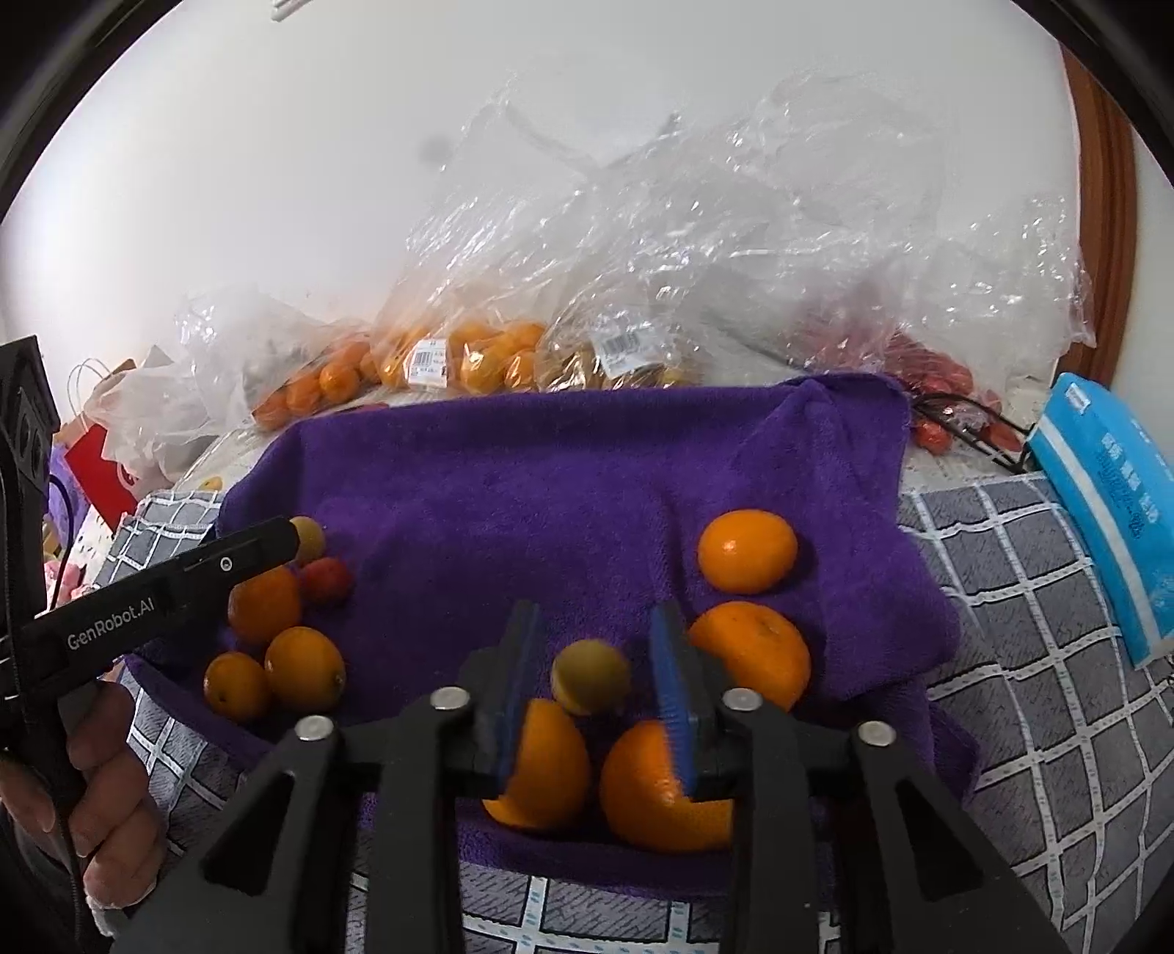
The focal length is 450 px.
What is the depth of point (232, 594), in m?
0.15
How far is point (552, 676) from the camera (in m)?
0.13
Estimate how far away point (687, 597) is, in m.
0.17
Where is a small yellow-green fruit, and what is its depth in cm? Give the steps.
Location: (591, 676)
Opposite edges: (550, 680), (630, 675)
Size in the image = sqrt((630 - 550)**2 + (680 - 675)**2) = 80 px
Real size ~ 2.4 cm
Distance = focal length * real size / size in the image = 450 * 2.4 / 80 = 13.5 cm
